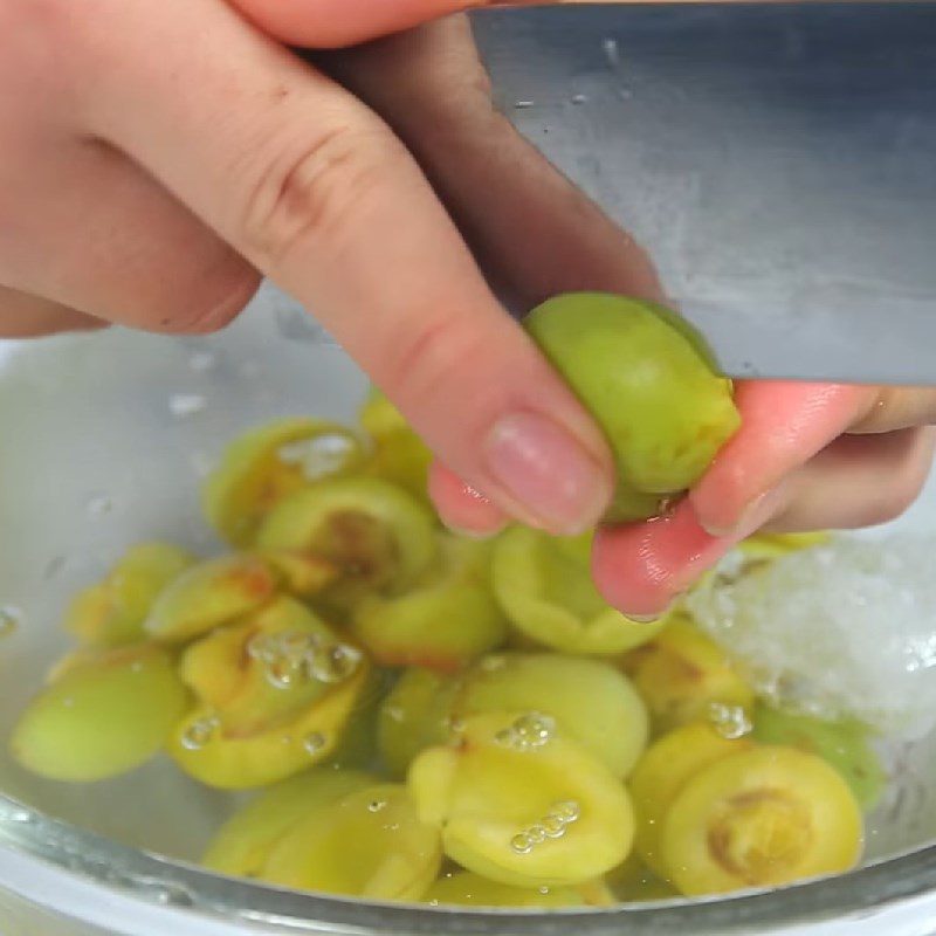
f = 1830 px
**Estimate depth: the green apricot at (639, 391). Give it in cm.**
About 19.8 centimetres.

